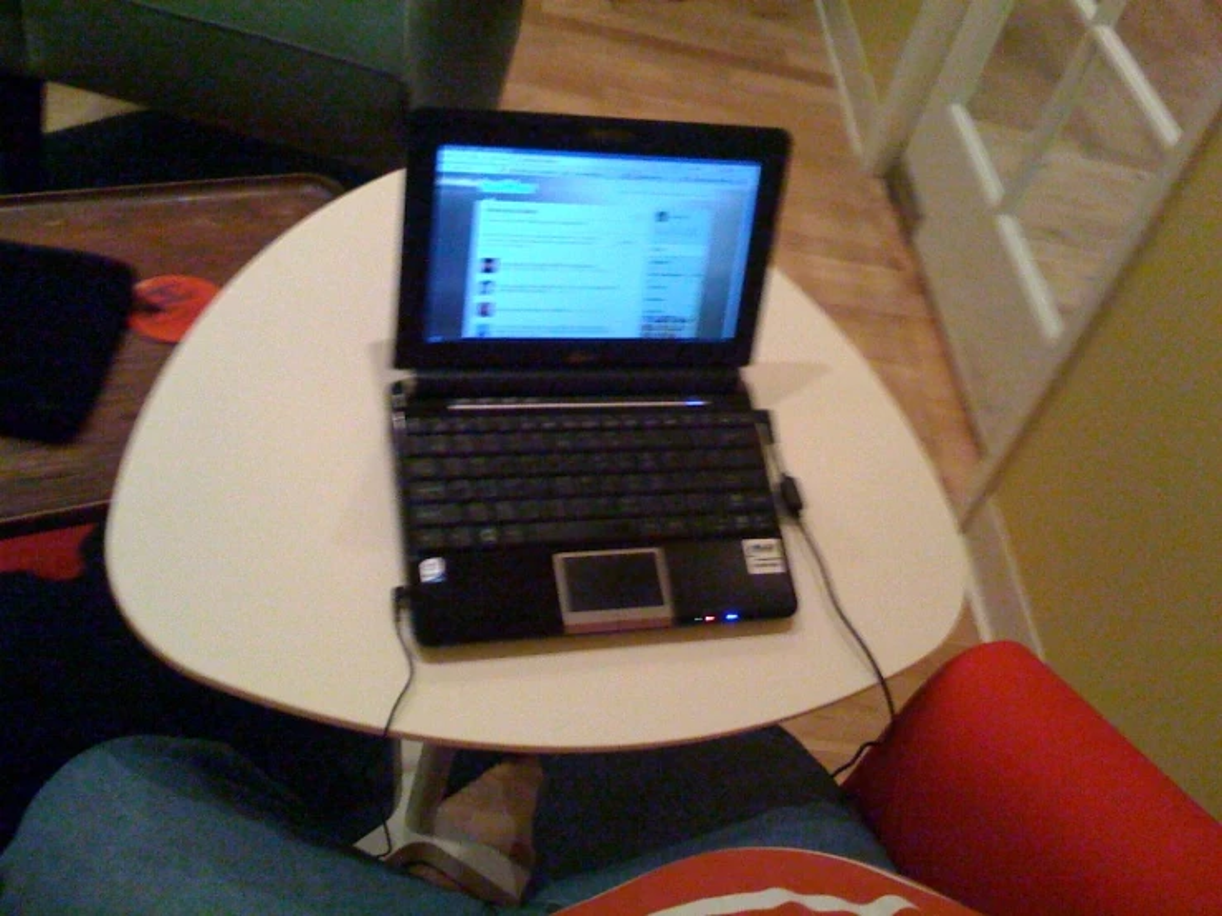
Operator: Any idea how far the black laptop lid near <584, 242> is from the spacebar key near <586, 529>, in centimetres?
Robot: It's about 20.0 cm.
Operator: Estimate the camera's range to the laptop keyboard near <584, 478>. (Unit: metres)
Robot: The depth is 1.030 m.
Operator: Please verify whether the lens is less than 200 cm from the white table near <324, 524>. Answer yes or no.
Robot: yes
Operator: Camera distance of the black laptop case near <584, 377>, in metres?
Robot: It's about 1.079 m away.
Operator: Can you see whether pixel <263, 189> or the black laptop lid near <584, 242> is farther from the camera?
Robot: Pixel <263, 189> is farther.
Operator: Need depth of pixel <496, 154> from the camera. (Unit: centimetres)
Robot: The camera is 98.7 cm from pixel <496, 154>.
